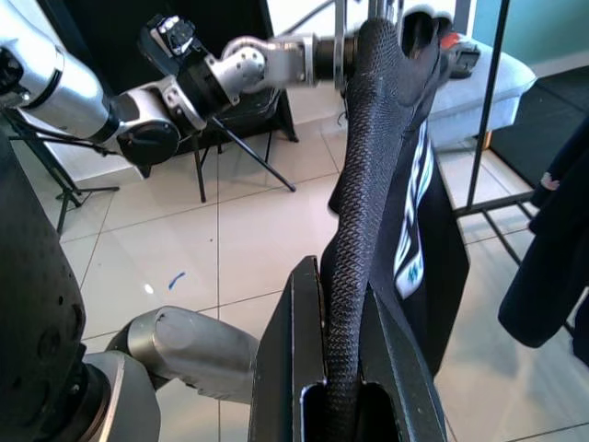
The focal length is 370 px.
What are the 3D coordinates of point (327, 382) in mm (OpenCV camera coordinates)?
(6, 29, 64)

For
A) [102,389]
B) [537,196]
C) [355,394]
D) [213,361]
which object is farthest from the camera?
[537,196]

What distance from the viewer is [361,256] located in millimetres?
74

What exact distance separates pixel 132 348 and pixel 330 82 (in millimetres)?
367

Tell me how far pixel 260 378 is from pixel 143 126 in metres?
0.36

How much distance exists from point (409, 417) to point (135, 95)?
0.40 metres

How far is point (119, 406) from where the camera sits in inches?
12.92

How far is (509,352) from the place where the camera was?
0.90 m

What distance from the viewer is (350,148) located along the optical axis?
8.5cm

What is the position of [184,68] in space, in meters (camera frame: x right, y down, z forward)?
(-0.118, -0.156, 0.396)

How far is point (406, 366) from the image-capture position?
0.223 feet

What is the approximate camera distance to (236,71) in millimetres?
386

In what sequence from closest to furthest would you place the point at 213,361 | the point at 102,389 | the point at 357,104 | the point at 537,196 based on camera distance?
the point at 357,104 → the point at 102,389 → the point at 213,361 → the point at 537,196

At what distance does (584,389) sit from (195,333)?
0.90m

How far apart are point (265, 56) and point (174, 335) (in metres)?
0.33

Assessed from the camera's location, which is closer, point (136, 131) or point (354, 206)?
point (354, 206)

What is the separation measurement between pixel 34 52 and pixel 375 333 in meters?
0.34

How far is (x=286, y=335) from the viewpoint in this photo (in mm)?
72

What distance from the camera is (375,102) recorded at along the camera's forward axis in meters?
0.09

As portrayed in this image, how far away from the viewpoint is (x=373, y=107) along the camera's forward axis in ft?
0.29

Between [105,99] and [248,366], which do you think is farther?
[248,366]

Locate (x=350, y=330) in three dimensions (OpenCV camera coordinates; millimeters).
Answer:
(10, 22, 69)

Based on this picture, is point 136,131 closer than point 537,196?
Yes
